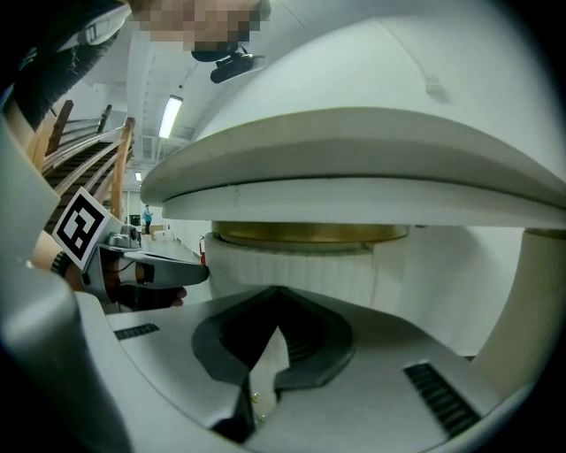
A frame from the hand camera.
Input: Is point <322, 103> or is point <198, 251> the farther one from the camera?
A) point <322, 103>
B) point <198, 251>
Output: B) point <198, 251>
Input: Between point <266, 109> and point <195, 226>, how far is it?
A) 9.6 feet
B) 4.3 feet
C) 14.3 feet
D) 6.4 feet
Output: D) 6.4 feet
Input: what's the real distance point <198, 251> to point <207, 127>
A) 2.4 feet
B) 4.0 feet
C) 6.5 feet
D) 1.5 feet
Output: C) 6.5 feet
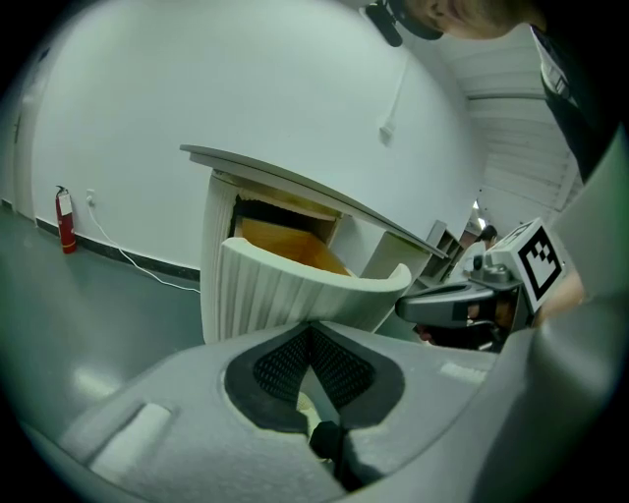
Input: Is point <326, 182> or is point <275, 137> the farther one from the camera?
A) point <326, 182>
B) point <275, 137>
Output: A) point <326, 182>
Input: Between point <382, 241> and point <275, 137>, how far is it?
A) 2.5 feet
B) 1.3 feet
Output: A) 2.5 feet
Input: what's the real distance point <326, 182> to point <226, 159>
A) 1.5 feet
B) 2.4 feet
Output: B) 2.4 feet
